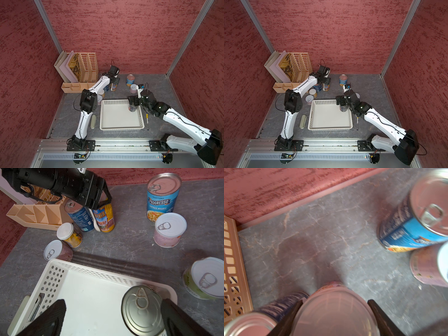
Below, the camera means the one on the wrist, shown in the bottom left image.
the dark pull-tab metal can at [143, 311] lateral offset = right 5 centimeters
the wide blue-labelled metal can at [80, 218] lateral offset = left 11 centimeters
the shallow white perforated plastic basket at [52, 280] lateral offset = left 18 centimeters
